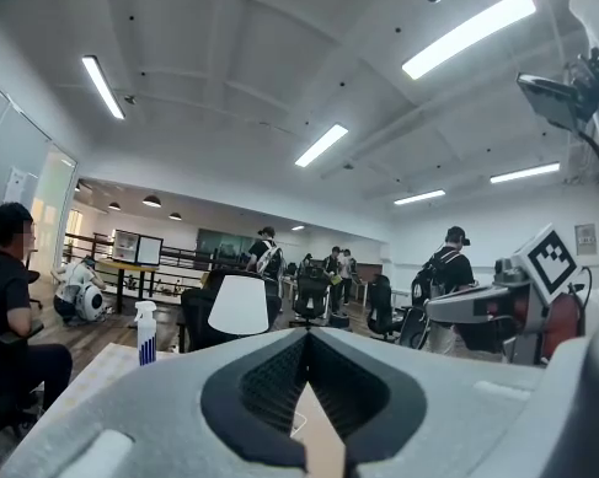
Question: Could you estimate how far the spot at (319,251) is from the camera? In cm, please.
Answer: The depth is 585.8 centimetres.

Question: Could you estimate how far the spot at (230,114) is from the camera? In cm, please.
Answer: The depth is 220.1 centimetres.

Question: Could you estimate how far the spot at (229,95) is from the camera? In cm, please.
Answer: The depth is 263.6 centimetres.

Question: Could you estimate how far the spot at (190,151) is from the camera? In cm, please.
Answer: The depth is 335.0 centimetres.

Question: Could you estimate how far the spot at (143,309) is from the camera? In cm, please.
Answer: The depth is 48.2 centimetres.

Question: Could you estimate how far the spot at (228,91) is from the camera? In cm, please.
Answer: The depth is 256.2 centimetres.

